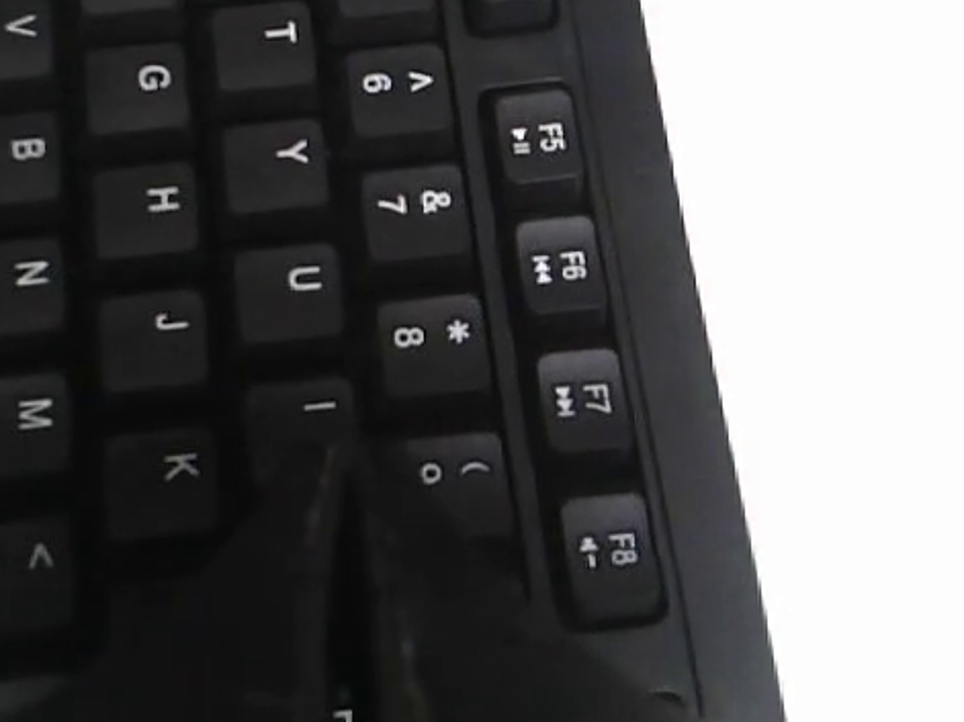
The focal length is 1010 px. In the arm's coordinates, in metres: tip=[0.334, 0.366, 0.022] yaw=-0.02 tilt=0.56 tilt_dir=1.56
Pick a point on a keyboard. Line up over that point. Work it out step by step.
Keyboard: pixel (134, 168)
Where the gripper would land: (344, 561)
Gap right in the picture ≈ -0.031 m
Gap up in the picture ≈ 0.053 m
Picture right, in the arm's axes = (cos(yaw), sin(yaw)) = (cos(-0.02), sin(-0.02)) = (1.000, -0.020)
Picture up, in the arm's axes = (-sin(yaw), cos(yaw)) = (0.020, 1.000)
Move = gap right * picture right + gap up * picture up = -0.031 * (1.000, -0.020) + 0.053 * (0.020, 1.000) = (-0.030, 0.054) m
New position = tip + move = (0.334, 0.366) + (-0.030, 0.054) = (0.304, 0.420) m
Distance to move = sqrt((-0.030)^2 + 0.054^2) = 0.062 m
Lined up already (within 0.02 m)? 0.062 >= 0.02, so no
